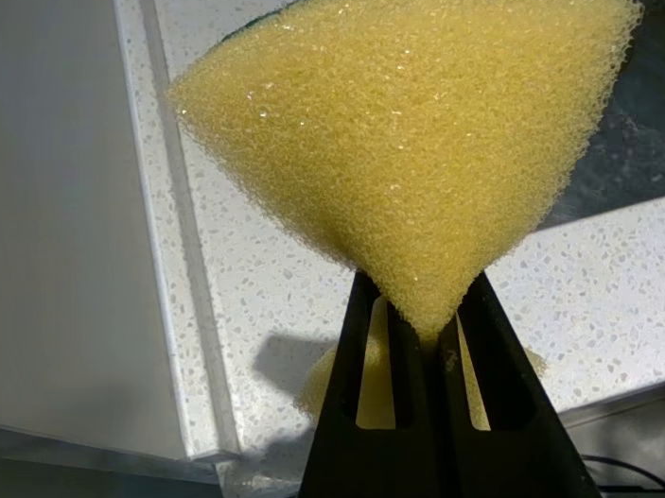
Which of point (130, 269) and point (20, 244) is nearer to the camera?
point (20, 244)

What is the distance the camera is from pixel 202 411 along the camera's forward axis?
0.902 ft

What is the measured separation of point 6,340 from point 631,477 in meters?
1.088

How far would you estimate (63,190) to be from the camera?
22.0 centimetres

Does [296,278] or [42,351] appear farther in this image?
[296,278]

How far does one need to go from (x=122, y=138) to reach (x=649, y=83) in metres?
0.566

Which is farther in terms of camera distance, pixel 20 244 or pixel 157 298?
pixel 157 298

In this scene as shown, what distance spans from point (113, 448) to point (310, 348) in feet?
0.465

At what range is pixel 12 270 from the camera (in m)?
0.171

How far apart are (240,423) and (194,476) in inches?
1.69

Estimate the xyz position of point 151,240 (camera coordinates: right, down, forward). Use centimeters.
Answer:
(-8.5, -0.4, 29.9)

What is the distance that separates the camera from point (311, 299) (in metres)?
0.335

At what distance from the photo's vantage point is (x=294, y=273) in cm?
34.1

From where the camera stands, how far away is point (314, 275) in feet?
1.115

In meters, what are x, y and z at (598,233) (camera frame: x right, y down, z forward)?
(0.153, -0.009, 0.343)

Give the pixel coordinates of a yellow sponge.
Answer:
(412,135)

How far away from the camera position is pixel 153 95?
0.342 meters

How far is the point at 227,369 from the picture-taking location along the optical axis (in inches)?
12.61
